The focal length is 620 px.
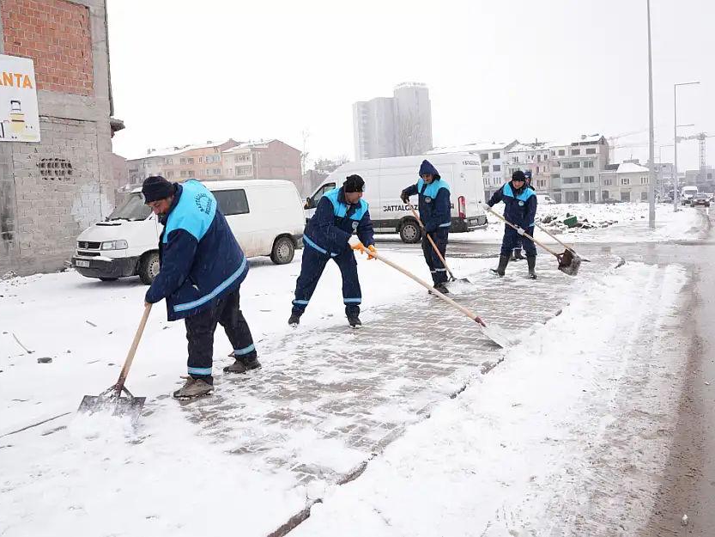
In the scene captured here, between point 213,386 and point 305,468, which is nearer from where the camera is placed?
point 305,468

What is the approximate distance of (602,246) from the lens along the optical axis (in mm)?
16334

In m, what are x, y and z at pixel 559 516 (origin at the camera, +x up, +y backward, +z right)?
(-1.21, -2.98, 0.98)

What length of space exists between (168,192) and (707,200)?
53.5m

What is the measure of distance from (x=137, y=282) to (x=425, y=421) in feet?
29.1

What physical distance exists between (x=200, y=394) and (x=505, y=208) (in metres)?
7.11

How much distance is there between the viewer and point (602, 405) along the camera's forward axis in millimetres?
4464

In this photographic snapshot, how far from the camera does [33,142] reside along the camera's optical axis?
12631 millimetres

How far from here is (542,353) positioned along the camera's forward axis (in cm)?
572

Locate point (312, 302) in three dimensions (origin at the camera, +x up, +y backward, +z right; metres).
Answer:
(-0.48, -8.86, -0.65)

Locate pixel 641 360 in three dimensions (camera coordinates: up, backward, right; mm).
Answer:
(-836, -5561, 2584)

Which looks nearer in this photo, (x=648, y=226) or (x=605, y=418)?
(x=605, y=418)

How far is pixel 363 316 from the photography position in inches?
305

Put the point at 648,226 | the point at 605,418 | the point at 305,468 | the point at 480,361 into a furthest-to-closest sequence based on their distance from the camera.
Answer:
1. the point at 648,226
2. the point at 480,361
3. the point at 605,418
4. the point at 305,468

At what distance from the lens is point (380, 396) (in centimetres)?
465

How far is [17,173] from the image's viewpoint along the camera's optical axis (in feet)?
40.5

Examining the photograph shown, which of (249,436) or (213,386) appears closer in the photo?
(249,436)

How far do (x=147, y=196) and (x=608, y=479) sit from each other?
3.60 meters

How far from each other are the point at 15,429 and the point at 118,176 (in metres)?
79.7

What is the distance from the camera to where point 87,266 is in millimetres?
10969

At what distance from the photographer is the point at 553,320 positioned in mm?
7012

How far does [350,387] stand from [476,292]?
15.3 ft

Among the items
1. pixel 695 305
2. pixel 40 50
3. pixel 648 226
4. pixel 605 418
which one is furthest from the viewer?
pixel 648 226
